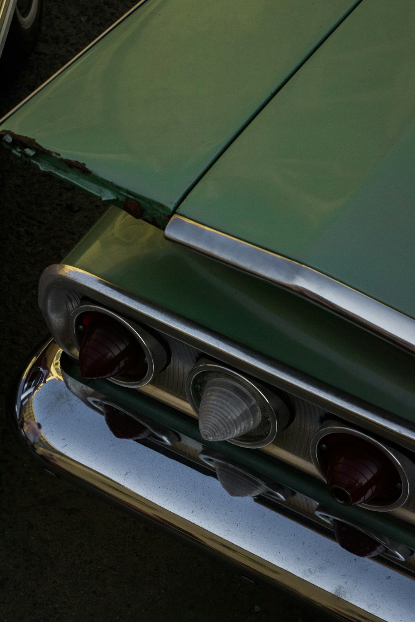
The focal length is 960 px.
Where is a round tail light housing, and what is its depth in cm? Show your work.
Location: (234, 406)
Opposite edges: (186, 380), (275, 430)
Size in pixels = √((275 - 186)² + (430 - 380)²) = 102 px
Real size ≈ 11.9 cm
Distance = focal length × real size / size in pixels = 960 × 11.9 / 102 = 112.0 cm
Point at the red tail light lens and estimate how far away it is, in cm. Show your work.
Location: (359, 471)
Opposite edges: (325, 441), (394, 499)
Size in pixels = √((394 - 325)² + (499 - 441)²) = 90 px
Real size ≈ 10.2 cm
Distance = focal length × real size / size in pixels = 960 × 10.2 / 90 = 108.8 cm
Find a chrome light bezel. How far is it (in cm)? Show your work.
Location: (136, 333)
Opposite edges: (74, 309), (161, 369)
Size in pixels = √((161 - 74)² + (369 - 309)²) = 106 px
Real size ≈ 12.8 cm
Distance = focal length × real size / size in pixels = 960 × 12.8 / 106 = 115.9 cm
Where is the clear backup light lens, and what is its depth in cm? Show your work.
Location: (227, 410)
Opposite edges: (212, 378), (238, 435)
Size in pixels = √((238 - 212)² + (435 - 378)²) = 63 px
Real size ≈ 7.3 cm
Distance = focal length × real size / size in pixels = 960 × 7.3 / 63 = 111.2 cm
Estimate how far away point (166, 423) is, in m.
1.300
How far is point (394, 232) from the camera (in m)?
1.037
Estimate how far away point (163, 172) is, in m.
1.068
